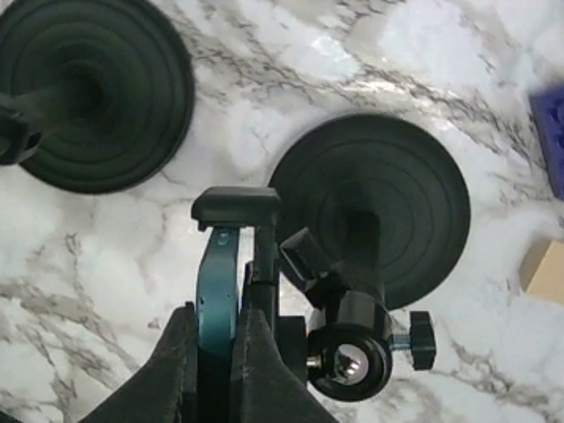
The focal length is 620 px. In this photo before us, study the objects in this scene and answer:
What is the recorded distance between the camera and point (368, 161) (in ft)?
1.136

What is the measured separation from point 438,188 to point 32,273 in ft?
0.786

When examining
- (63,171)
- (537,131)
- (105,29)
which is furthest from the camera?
(537,131)

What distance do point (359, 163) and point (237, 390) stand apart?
0.869 feet

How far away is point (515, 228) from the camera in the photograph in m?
0.376

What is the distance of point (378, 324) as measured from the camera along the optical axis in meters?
0.245

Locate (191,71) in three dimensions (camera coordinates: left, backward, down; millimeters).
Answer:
(48, -326, -73)

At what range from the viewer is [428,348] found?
0.255 metres

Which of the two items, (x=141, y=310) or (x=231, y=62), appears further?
(x=141, y=310)

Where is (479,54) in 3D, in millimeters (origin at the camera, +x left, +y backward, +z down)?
(-107, -345, -85)

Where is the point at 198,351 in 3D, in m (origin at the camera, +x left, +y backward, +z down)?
(0.015, -0.112, 0.026)

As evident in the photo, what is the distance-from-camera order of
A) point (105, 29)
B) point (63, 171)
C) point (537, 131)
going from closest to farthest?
point (105, 29)
point (63, 171)
point (537, 131)

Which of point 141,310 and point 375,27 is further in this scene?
point 141,310

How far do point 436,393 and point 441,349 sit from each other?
0.106 ft

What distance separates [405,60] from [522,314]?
0.176 metres

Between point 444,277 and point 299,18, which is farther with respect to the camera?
point 444,277

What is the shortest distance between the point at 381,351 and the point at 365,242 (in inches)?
3.79

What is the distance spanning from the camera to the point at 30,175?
340 millimetres

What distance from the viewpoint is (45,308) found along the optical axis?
14.31 inches

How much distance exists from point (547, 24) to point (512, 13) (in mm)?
21

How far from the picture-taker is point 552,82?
13.88 inches

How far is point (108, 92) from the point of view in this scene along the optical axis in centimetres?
31.5

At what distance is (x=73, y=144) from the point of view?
1.063 feet
